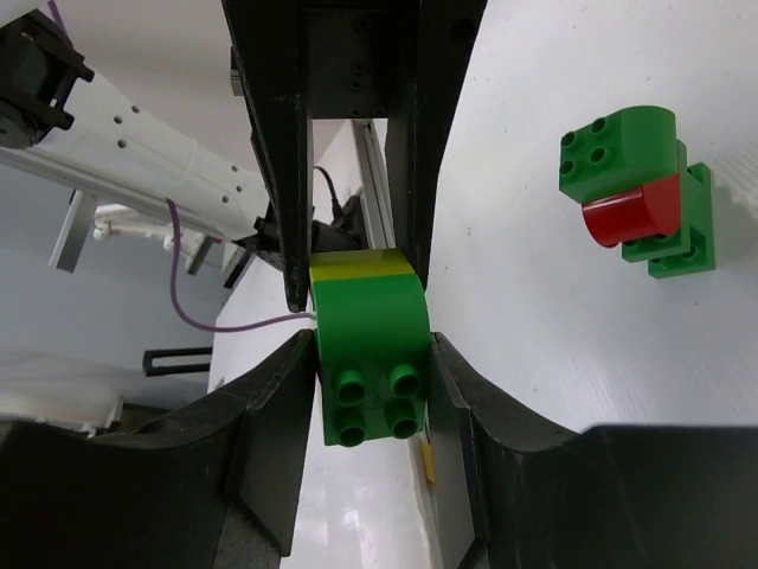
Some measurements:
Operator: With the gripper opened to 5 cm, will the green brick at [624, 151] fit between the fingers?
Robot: Yes.
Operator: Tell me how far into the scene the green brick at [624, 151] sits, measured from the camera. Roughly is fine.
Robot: 21 cm.
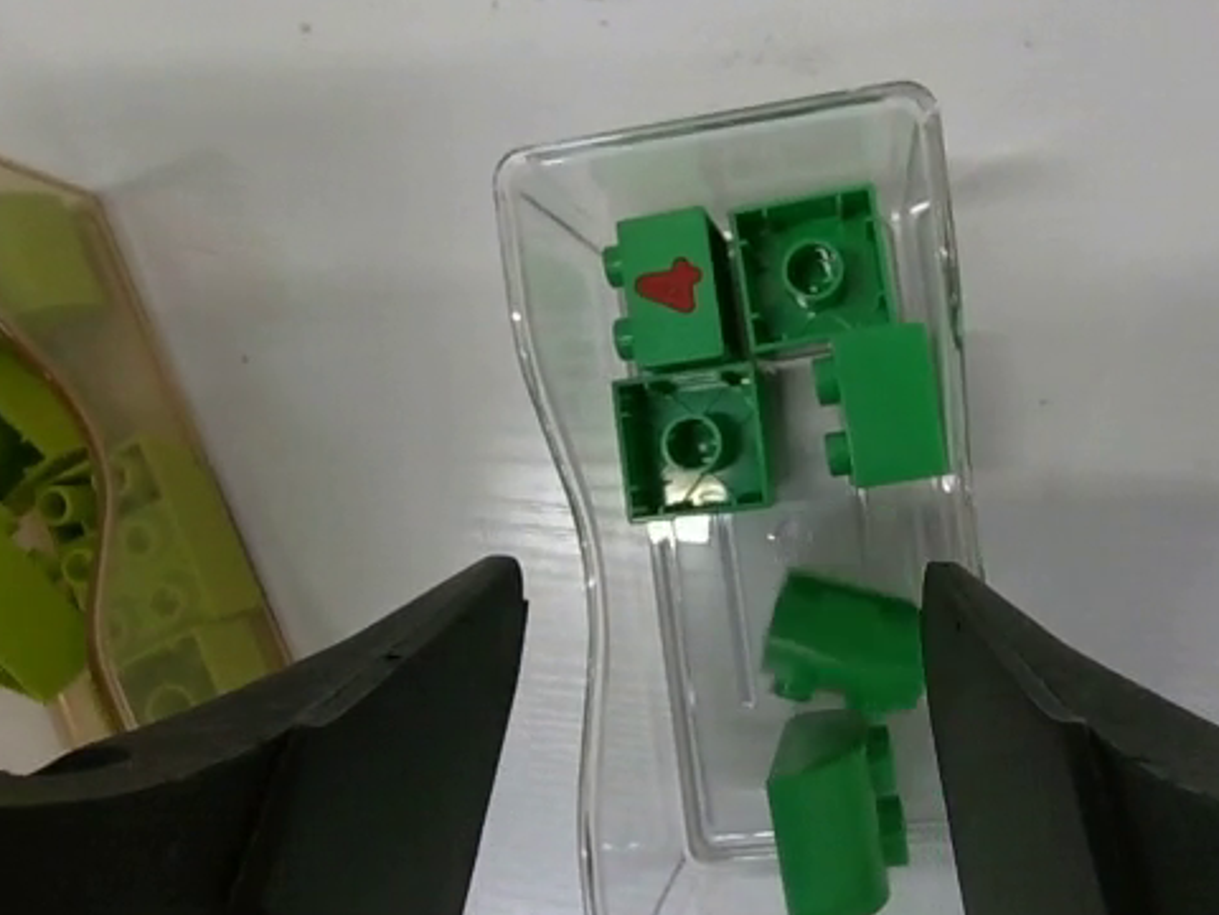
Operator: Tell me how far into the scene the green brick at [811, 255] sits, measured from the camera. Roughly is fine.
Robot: 21 cm.
